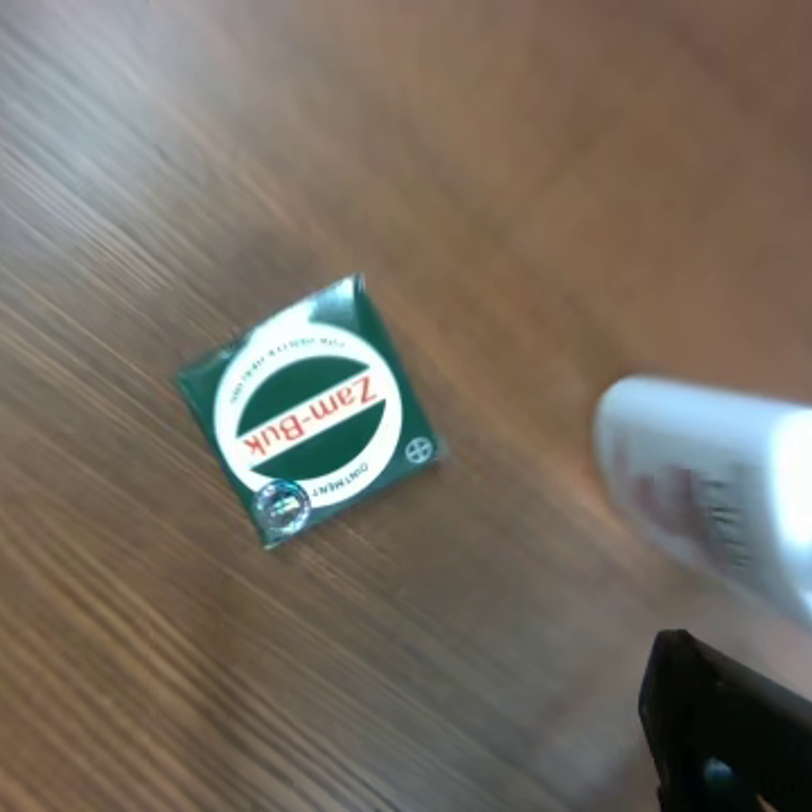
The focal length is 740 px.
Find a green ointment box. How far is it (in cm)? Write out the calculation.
Pixel: (301, 398)
Opposite edges: (219, 459), (401, 363)
Size in the image = √((401 − 219)² + (459 − 363)²) = 206 px
True size ≈ 6.2 cm
Distance = focal length × true size / size in the image = 740 × 6.2 / 206 = 22.3 cm
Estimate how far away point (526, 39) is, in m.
0.24
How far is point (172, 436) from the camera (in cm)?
24.7
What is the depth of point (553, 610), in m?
0.26
